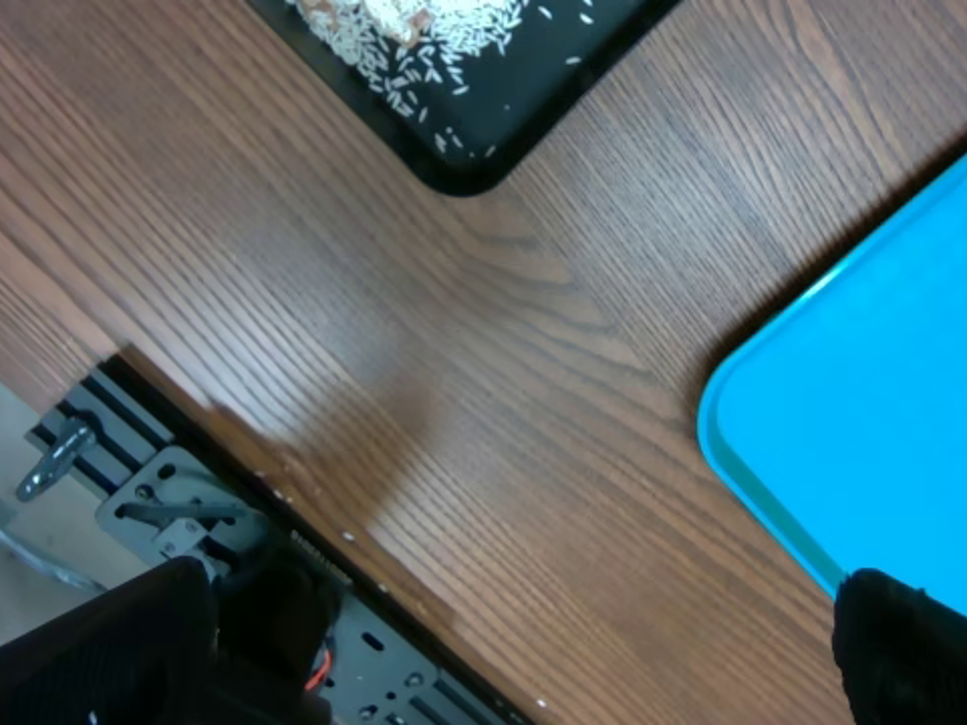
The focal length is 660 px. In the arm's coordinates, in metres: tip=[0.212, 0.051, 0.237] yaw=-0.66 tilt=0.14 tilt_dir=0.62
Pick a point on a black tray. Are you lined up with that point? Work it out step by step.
Black tray: pixel (522, 83)
Going straight down, the gripper lands at: (507, 276)
Gap right in the image ≈ 0.007 m
Gap up in the image ≈ 0.090 m
Image right, in the arm's axes = (cos(yaw), sin(yaw)) = (cos(-0.66), sin(-0.66)) = (0.790, -0.613)
Image up, in the arm's axes = (-sin(yaw), cos(yaw)) = (0.613, 0.790)
Move = gap right × image right + gap up × image up = 0.007 × (0.790, -0.613) + 0.090 × (0.613, 0.790) = (0.061, 0.067) m
Goal = tip + move = (0.212, 0.051) + (0.061, 0.067) = (0.273, 0.118) m
Distance to move = √(0.061² + 0.067²) = 0.091 m
Lined up (within 0.02 m)? 0.091 ≥ 0.02, so no
